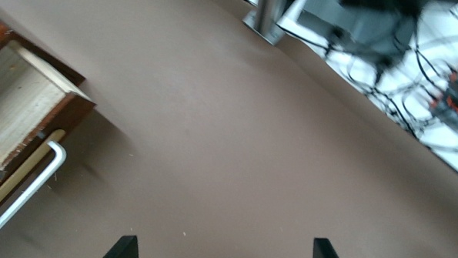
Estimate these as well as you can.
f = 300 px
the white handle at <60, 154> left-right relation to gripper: left
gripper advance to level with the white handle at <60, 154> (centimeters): 32.9
